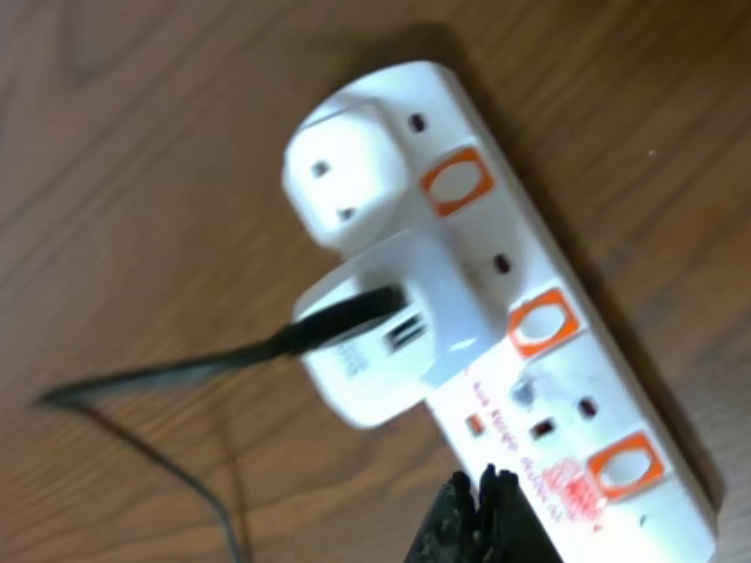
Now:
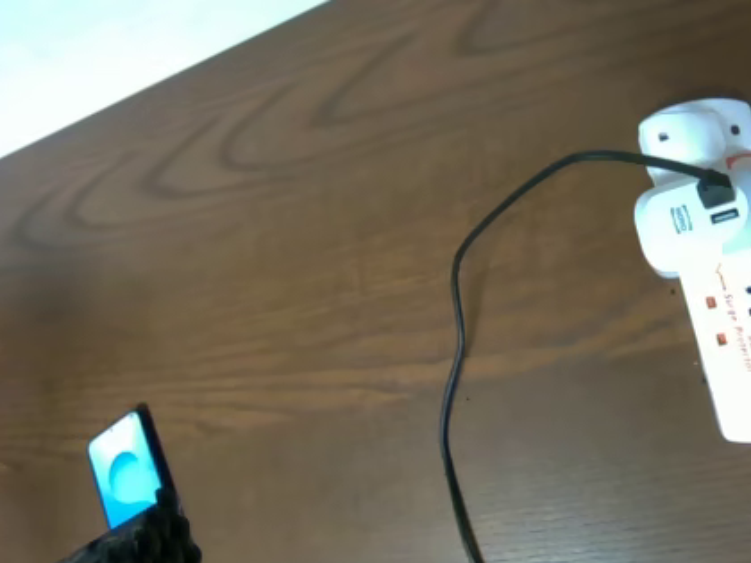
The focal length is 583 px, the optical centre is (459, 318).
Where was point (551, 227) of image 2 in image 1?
[269, 321]
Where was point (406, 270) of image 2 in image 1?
[145, 412]
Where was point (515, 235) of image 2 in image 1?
[235, 340]
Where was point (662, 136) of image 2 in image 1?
[319, 168]
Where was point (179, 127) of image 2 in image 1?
out of view
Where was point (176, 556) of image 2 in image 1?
on the gripper
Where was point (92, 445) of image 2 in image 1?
out of view
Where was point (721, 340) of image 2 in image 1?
hidden
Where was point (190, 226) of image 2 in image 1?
out of view
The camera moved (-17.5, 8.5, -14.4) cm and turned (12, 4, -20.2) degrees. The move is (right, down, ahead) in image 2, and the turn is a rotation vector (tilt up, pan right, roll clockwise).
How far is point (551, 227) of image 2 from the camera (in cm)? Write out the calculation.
In image 1: (269, 321)
Lens distortion: small
With the camera's turn undone = (269, 321) rotated by (-12, -4, 20.2) degrees = (211, 368)
Shift in x = 211 − 551 = -340 px
Pixels from centre = 211 − 459 = -248 px
Depth = (focal length × move right − pixels from centre × move ahead) ÷ shift = (583 × (-17.5) − (-248) × (-14.4)) ÷ (-340) = (-10202.5 − 3571.2) ÷ (-340) = -13773.7 ÷ (-340) = 40.5 cm
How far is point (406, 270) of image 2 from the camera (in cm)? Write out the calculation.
In image 1: (145, 412)
Lens distortion: small
With the camera's turn undone = (145, 412) rotated by (-12, -4, 20.2) degrees = (41, 413)
Shift in x = 41 − 406 = -365 px
Pixels from centre = 41 − 459 = -418 px
Depth = (focal length × move right − pixels from centre × move ahead) ÷ shift = (583 × (-17.5) − (-418) × (-14.4)) ÷ (-365) = (-10202.5 − 6019.2) ÷ (-365) = -16221.7 ÷ (-365) = 44.4 cm
